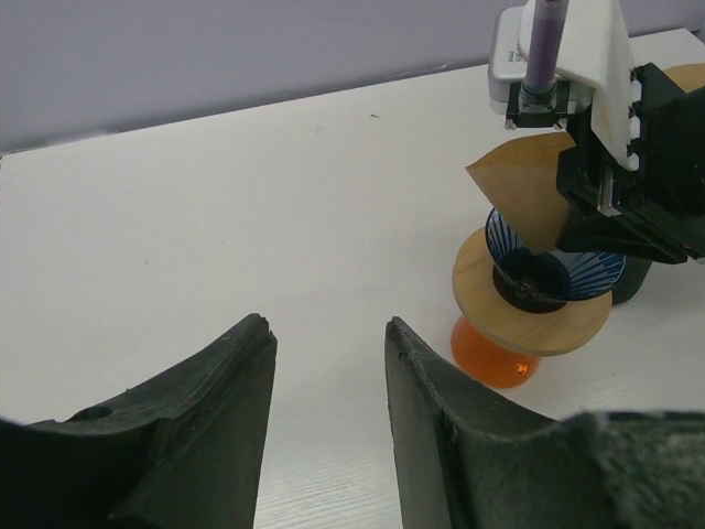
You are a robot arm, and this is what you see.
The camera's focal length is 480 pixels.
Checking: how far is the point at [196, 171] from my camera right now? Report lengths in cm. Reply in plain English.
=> In this image, the depth of the point at [196, 171] is roughly 63.4 cm.
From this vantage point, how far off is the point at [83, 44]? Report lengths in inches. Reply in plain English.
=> The depth of the point at [83, 44] is 23.0 in.
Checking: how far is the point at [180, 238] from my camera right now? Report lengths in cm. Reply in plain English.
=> Seen from the camera, the point at [180, 238] lies at a depth of 57.3 cm.
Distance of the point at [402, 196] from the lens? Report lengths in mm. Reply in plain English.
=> The camera sees the point at [402, 196] at a depth of 607 mm.
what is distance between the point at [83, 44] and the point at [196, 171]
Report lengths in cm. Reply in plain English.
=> From the point at [83, 44] to the point at [196, 171] it is 20.2 cm.
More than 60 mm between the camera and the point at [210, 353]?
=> Yep.
